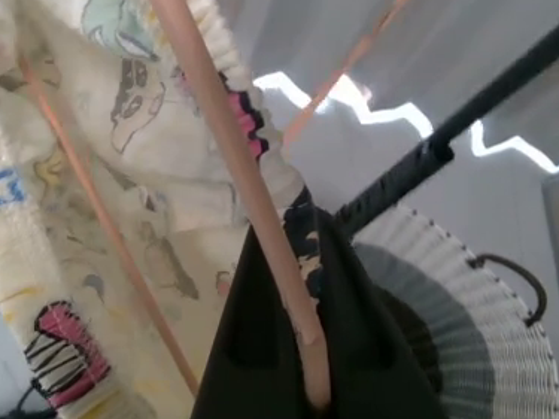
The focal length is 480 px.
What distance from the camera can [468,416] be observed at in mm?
979

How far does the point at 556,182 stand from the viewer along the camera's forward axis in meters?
1.533

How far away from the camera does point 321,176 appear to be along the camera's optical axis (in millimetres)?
1287

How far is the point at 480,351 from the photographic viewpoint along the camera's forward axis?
0.973 metres

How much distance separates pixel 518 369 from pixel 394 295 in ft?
0.905

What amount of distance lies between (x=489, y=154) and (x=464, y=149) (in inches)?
3.10

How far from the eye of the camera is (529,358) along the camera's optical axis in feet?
2.826

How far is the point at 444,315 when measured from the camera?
102.0 cm

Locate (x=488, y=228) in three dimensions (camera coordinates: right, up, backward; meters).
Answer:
(0.602, -0.057, -1.434)

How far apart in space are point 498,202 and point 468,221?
0.400 ft

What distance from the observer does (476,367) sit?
0.989 meters

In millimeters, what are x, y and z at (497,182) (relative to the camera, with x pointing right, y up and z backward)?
(642, 79, -1472)

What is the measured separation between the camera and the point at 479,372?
38.61 inches

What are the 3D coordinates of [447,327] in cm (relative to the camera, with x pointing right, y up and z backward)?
(35.6, -25.0, -103.7)

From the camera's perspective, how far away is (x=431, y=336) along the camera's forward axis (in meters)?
1.092
